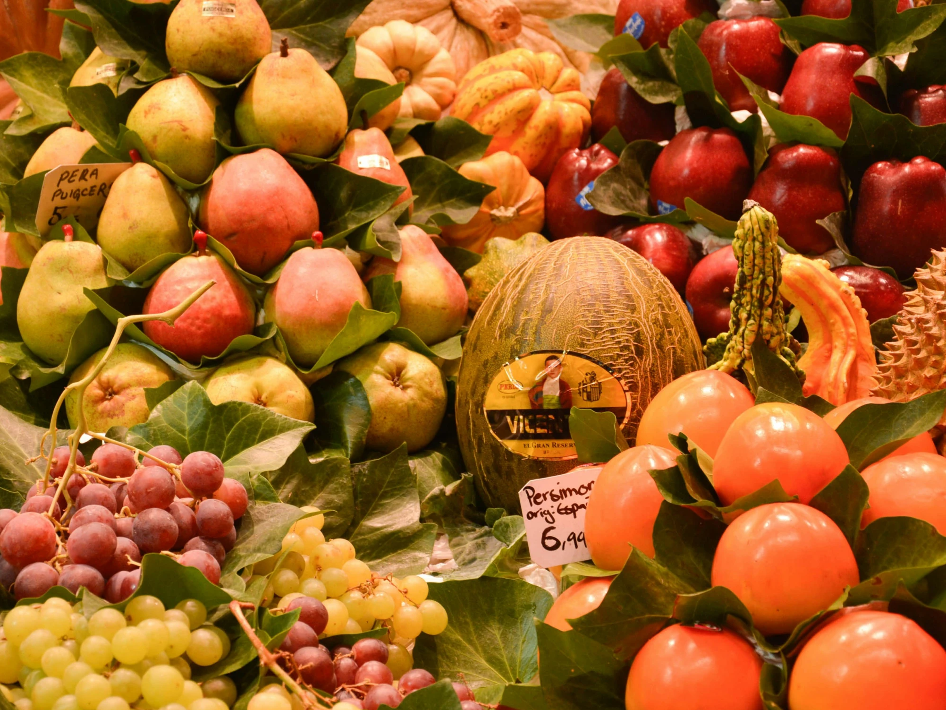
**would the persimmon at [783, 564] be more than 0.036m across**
Yes.

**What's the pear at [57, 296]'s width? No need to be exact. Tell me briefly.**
The real-world width of the pear at [57, 296] is close to 0.06m.

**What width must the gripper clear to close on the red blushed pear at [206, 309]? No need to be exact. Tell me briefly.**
To grasp the red blushed pear at [206, 309], the gripper must open about 0.08m.

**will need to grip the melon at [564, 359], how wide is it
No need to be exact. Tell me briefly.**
The melon at [564, 359] measures 0.14m across.

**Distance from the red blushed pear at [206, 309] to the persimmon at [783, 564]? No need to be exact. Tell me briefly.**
As the crow flies, the persimmon at [783, 564] to the red blushed pear at [206, 309] is 0.49m.

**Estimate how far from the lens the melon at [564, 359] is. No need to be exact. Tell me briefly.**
The melon at [564, 359] sits 0.84m from the camera.

